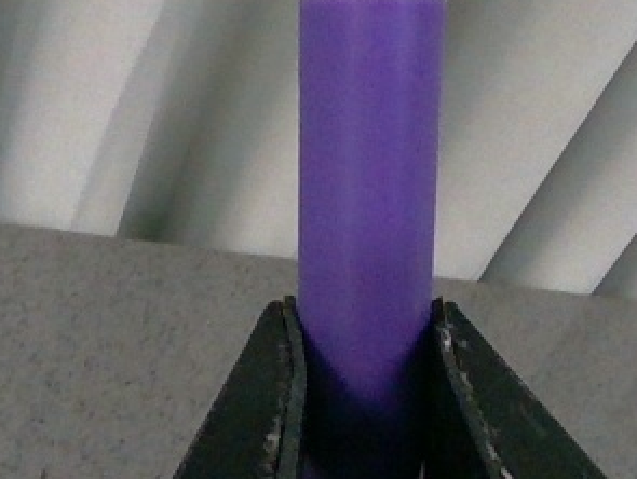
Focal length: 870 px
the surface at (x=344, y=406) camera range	9.1 cm
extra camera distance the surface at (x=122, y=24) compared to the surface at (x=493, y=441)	30.8 cm
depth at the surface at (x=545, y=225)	58.8 cm
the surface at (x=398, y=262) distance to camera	8.8 cm
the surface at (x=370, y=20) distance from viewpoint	8.4 cm
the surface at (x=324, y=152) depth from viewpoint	8.8 cm
